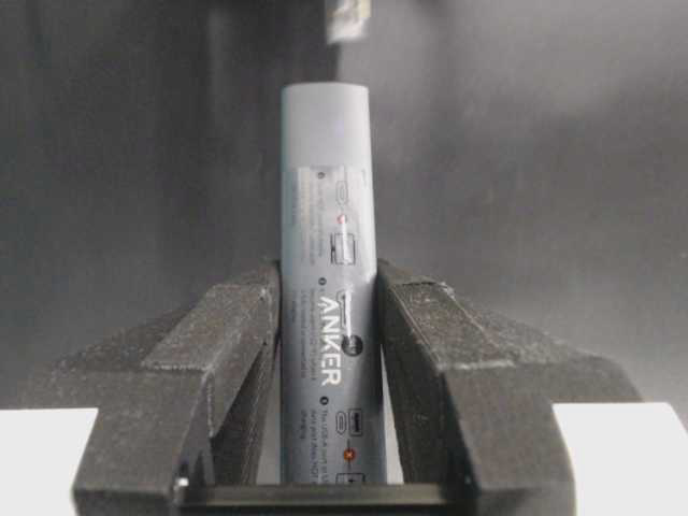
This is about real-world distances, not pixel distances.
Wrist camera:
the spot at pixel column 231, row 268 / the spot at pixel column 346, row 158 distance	12.2 cm
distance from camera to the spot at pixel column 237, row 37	27.6 cm
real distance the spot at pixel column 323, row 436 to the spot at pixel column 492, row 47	19.3 cm
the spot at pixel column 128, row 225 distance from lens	26.6 cm
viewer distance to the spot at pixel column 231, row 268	26.4 cm
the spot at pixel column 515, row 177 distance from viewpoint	27.0 cm
